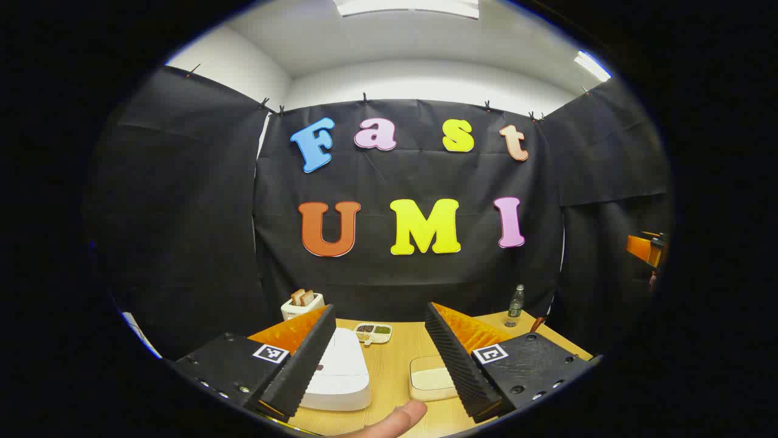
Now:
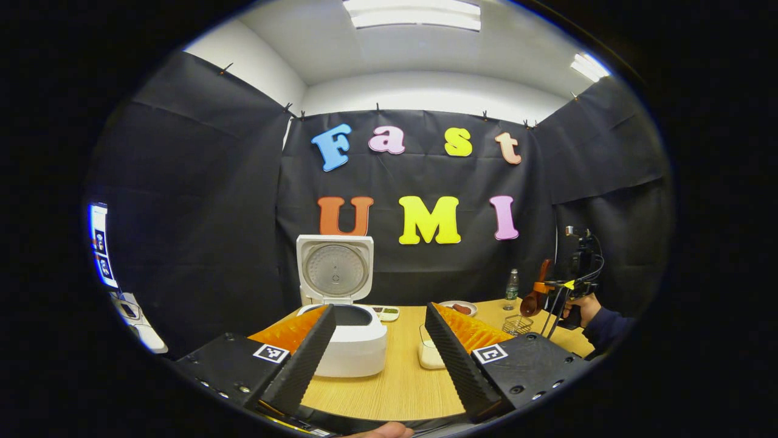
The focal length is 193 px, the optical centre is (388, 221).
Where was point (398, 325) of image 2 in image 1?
[390, 347]
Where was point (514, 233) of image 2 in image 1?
[520, 240]
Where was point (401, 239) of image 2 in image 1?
[393, 250]
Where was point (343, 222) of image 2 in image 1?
[327, 231]
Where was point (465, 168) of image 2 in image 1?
[466, 166]
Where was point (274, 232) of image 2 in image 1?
[254, 243]
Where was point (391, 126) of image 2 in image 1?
[380, 119]
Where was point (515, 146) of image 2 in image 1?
[521, 140]
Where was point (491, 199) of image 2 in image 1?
[495, 202]
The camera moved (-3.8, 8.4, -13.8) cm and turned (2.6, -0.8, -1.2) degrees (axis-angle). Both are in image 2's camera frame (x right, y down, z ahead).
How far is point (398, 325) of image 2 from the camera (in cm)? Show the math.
In image 1: (390, 347)
Lens distortion: too large to triangulate
Estimated depth ≈ 66.3 cm
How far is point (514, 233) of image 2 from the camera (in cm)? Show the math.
In image 1: (520, 240)
Lens distortion: too large to triangulate
Estimated depth ≈ 97.4 cm
